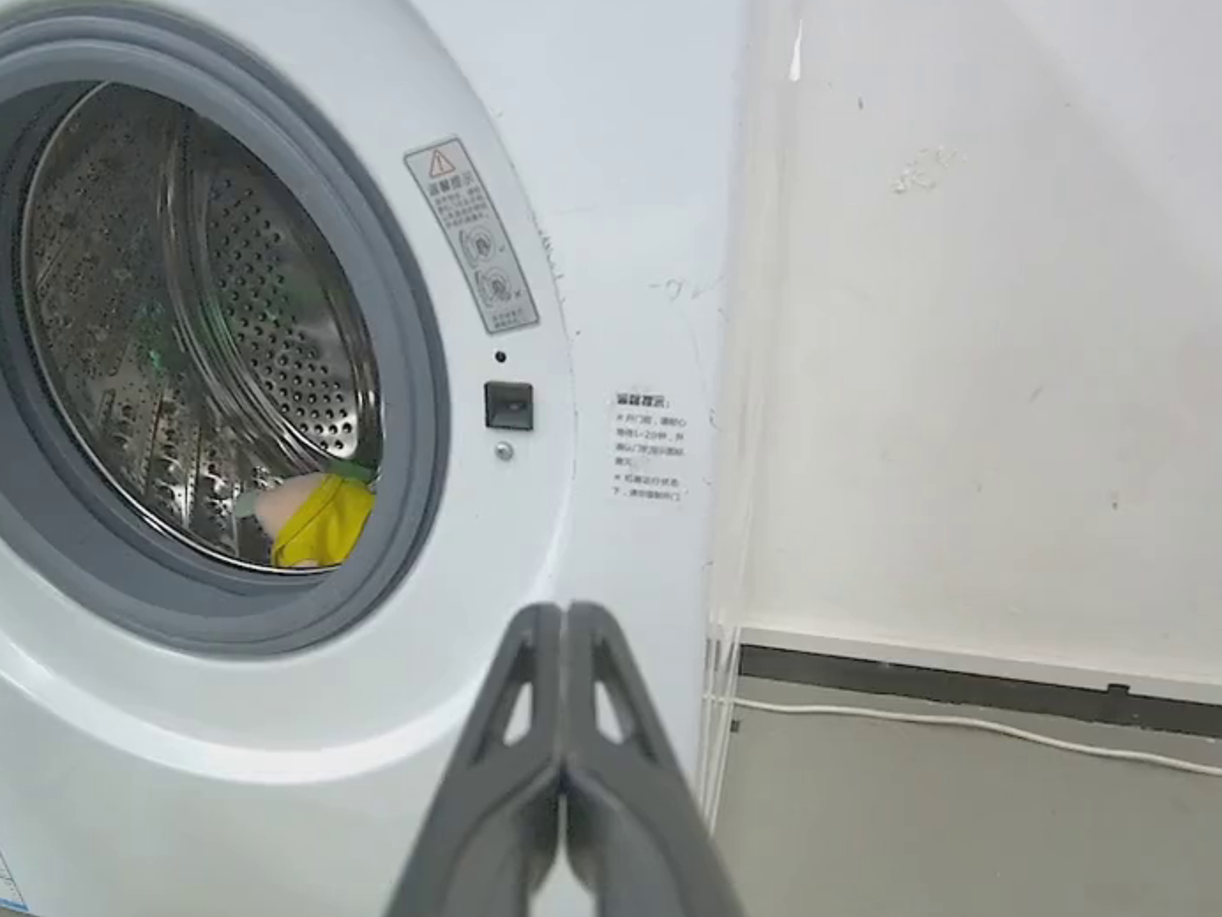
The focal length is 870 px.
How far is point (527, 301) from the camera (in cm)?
37.3
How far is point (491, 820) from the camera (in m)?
0.078
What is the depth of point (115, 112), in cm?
53.0
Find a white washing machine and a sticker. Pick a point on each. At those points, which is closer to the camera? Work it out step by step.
White washing machine: at (205, 227), depth ≈ 69.7 cm
Sticker: at (442, 168), depth ≈ 35.9 cm
Compare the depths: 35.9 < 69.7
Closer to the camera: sticker
